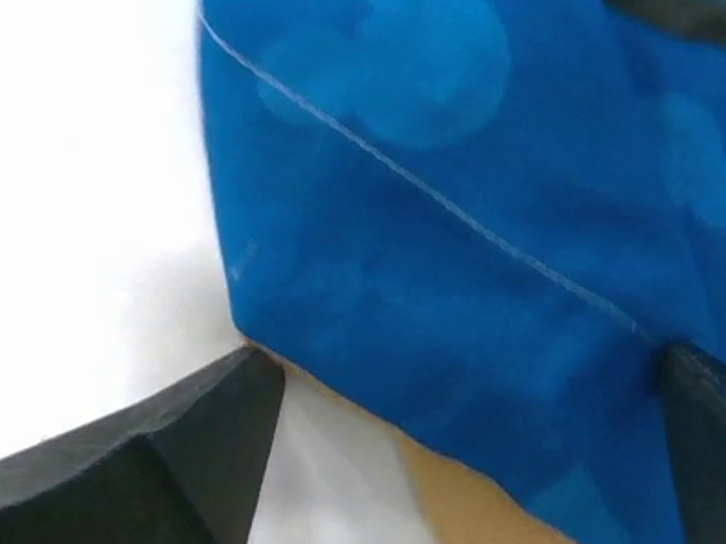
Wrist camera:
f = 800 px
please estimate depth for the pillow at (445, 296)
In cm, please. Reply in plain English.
Estimated at 14.8 cm.
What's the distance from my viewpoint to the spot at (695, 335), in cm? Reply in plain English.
15.3 cm.
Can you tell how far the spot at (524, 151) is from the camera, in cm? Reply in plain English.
14.4 cm from the camera.
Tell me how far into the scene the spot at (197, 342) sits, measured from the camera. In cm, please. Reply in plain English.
It's 15.8 cm away.
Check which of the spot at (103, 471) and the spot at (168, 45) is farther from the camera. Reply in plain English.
The spot at (168, 45) is deeper.
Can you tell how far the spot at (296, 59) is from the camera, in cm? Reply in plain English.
Roughly 14.4 cm from the viewpoint.
